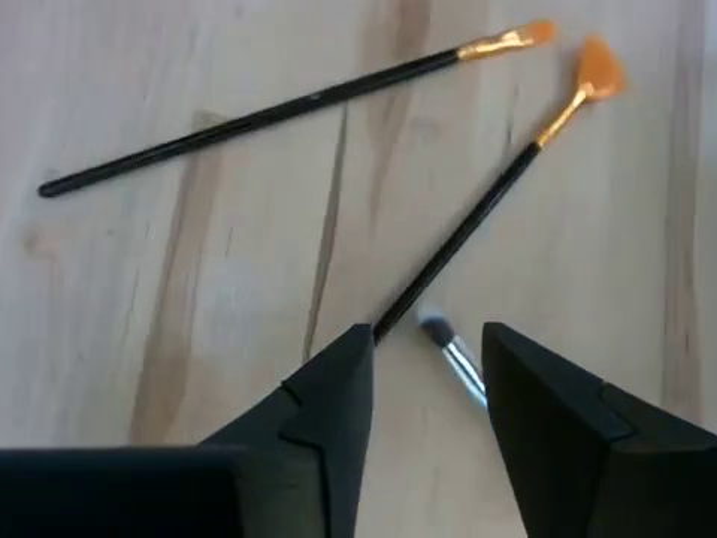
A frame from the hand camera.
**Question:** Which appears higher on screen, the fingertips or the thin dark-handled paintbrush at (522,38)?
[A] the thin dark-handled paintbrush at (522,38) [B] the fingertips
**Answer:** A

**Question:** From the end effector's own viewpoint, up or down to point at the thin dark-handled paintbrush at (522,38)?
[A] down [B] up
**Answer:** B

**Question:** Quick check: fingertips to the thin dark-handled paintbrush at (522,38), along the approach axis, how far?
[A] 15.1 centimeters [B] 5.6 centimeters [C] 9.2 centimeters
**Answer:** C

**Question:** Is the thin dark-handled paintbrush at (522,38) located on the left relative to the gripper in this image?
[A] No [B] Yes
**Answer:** A

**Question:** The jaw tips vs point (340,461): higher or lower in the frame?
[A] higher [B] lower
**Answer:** A

